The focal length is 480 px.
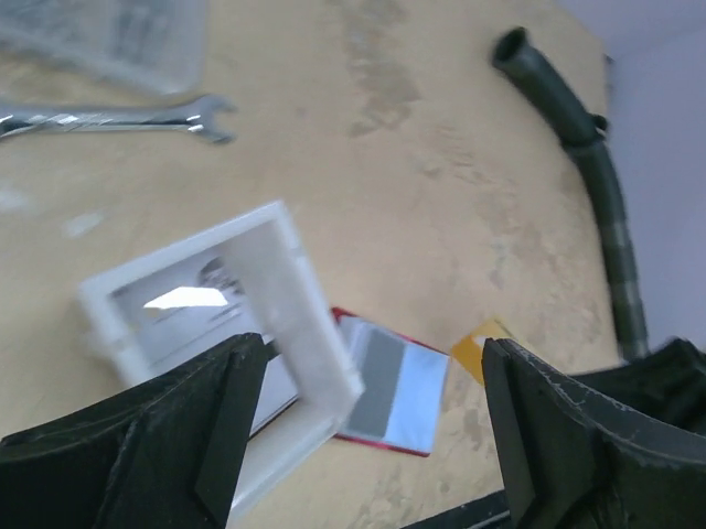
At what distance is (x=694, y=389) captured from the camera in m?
0.312

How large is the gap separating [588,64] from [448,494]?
2.363ft

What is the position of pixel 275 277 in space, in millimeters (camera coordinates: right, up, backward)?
(-51, -9, -324)

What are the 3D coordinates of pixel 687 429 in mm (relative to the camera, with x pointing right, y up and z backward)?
(231, -114, -306)

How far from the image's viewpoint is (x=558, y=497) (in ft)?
0.270

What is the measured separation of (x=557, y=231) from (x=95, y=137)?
22.69 inches

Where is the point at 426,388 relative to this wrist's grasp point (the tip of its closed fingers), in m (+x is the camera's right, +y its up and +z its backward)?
(0.066, -0.096, -0.312)

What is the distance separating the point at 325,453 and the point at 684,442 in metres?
0.361

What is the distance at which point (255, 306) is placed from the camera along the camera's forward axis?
362mm

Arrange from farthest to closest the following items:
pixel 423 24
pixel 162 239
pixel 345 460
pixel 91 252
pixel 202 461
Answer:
pixel 423 24
pixel 345 460
pixel 162 239
pixel 91 252
pixel 202 461

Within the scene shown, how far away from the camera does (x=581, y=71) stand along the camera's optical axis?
2.493 ft

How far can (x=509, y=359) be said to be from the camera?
0.119 meters

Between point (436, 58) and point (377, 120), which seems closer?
point (377, 120)

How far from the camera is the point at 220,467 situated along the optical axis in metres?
0.117

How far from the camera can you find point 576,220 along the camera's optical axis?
0.701 metres

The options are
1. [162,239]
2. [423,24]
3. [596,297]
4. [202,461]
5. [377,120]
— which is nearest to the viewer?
[202,461]

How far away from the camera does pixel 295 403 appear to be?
1.230 feet

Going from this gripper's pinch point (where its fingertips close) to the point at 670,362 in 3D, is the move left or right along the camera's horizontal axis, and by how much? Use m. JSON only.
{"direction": "right", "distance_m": 0.231}

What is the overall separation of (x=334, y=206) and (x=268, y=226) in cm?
13.0

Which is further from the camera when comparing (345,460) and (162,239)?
(345,460)

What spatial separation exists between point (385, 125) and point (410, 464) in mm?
333

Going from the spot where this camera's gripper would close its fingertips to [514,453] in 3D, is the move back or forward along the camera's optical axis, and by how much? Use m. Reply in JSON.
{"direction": "back", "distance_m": 0.037}

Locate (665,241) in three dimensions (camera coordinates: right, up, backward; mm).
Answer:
(527, 38, -754)

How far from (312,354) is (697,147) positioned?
0.757 m

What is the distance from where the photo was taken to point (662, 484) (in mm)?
50

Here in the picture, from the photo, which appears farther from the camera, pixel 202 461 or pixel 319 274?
pixel 319 274

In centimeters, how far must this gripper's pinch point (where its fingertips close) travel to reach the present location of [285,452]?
21.7
